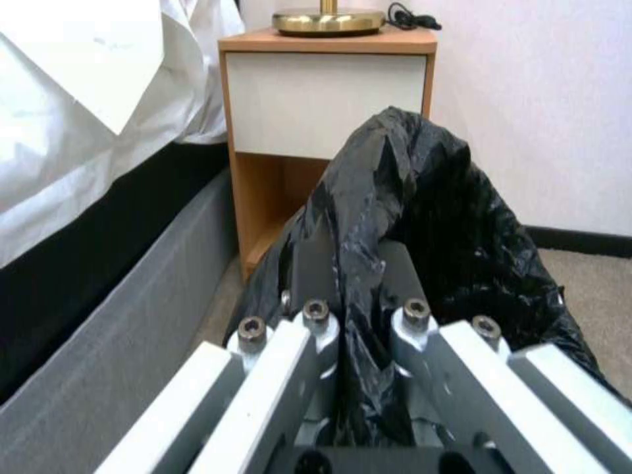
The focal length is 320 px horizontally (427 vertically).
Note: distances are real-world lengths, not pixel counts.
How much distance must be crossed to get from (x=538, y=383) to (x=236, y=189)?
2.289 feet

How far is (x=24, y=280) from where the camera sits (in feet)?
1.210

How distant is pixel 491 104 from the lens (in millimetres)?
835

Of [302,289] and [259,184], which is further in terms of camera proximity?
[259,184]

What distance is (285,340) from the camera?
0.080 metres

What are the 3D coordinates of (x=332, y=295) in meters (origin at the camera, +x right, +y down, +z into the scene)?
(0.005, 0.014, 0.097)

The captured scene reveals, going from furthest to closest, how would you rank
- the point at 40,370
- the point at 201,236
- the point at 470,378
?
the point at 201,236, the point at 40,370, the point at 470,378

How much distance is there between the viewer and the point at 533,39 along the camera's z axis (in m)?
0.760

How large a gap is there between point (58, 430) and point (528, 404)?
0.514 metres

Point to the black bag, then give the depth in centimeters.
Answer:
(359,263), 10.5 centimeters

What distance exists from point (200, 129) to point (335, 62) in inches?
12.14

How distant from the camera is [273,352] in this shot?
0.077 meters

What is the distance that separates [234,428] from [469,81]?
932mm

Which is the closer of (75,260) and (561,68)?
(75,260)

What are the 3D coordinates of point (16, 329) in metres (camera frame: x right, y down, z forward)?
(-0.346, 0.082, 0.366)

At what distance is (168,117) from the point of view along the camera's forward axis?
0.495m

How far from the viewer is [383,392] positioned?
3.40 inches

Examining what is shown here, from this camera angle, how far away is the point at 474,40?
791 millimetres
